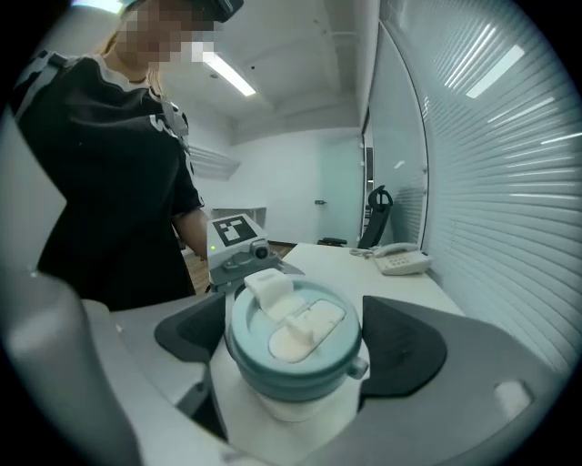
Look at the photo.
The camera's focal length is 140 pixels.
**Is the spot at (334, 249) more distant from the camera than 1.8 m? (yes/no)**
no

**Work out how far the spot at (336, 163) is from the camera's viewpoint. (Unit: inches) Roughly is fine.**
about 95 in

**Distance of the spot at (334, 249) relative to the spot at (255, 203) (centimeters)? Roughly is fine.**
about 282 cm

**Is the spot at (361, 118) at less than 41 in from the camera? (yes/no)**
no

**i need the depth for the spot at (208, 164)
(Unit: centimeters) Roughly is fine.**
about 271 cm

